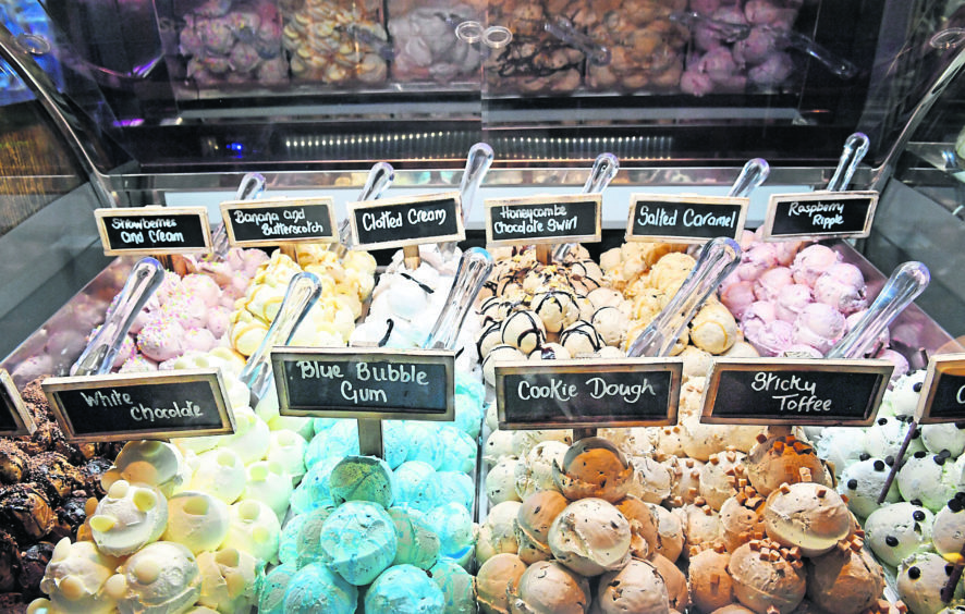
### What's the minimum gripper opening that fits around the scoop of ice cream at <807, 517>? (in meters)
0.050 meters

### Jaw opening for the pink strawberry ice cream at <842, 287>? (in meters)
0.048 meters

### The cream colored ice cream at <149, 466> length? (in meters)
0.051 meters

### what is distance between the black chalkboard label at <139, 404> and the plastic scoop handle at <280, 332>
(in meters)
0.167 meters

